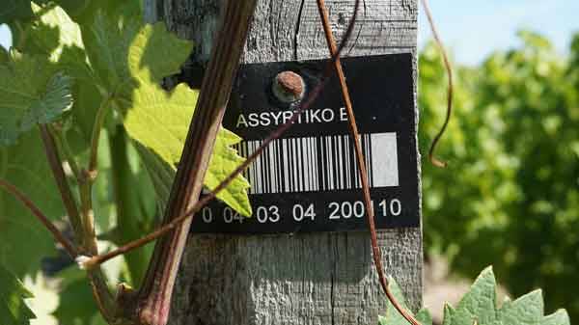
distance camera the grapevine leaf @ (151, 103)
14.7 inches

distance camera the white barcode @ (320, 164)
15.2 inches

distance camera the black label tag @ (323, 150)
15.2 inches

